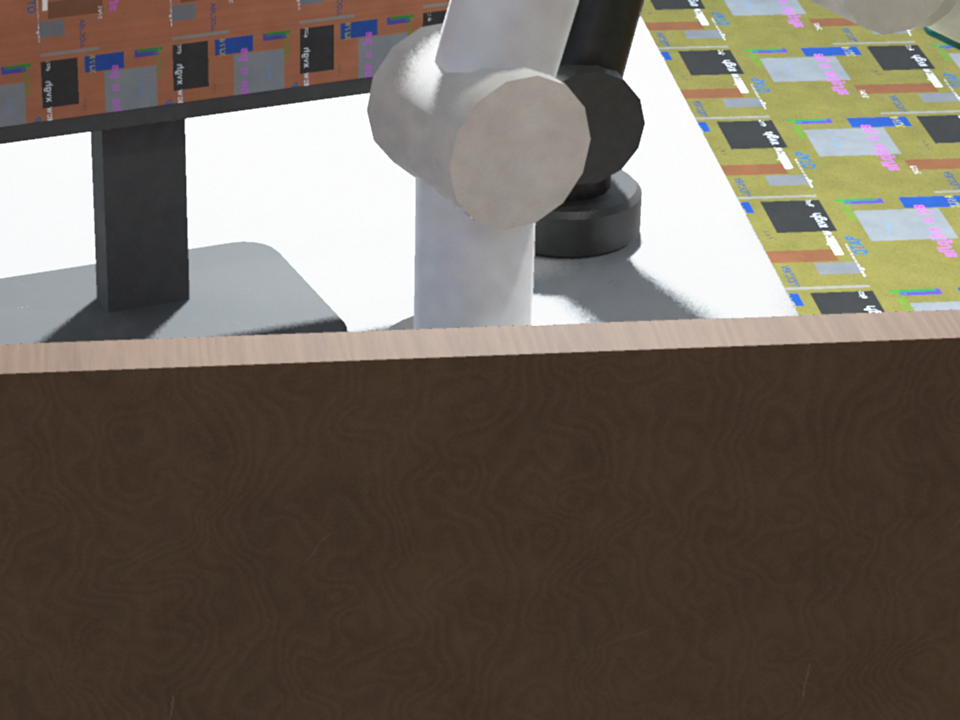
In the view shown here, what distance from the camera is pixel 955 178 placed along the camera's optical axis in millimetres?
4104

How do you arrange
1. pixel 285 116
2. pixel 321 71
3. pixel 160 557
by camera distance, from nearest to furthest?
pixel 160 557 < pixel 321 71 < pixel 285 116

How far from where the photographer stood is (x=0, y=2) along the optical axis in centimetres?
177.9

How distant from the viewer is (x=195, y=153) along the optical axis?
7.154 feet

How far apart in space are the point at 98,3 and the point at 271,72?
0.415ft

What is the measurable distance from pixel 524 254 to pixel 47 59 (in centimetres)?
31.6

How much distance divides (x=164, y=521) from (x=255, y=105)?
3.282ft

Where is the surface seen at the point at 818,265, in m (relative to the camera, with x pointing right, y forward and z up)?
(0.437, 3.829, 0.122)

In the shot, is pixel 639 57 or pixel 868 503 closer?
pixel 868 503

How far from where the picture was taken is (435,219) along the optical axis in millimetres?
1749

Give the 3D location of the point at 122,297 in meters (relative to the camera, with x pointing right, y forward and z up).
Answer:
(-0.230, 1.907, 0.040)

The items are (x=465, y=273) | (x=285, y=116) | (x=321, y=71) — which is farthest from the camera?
(x=285, y=116)

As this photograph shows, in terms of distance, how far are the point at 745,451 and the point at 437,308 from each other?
0.864m

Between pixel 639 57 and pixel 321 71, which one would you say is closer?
pixel 321 71

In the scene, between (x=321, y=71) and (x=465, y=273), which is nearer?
(x=465, y=273)

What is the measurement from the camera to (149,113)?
1850mm

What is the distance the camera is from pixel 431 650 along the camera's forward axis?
0.934m

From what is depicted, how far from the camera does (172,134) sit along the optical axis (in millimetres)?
1874

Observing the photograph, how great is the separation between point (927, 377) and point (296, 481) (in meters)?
0.197

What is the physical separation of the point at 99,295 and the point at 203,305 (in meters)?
0.068

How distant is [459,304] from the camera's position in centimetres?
176.5

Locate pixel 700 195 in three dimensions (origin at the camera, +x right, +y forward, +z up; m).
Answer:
(0.158, 2.129, 0.118)

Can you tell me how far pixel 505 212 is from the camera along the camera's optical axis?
1723 millimetres
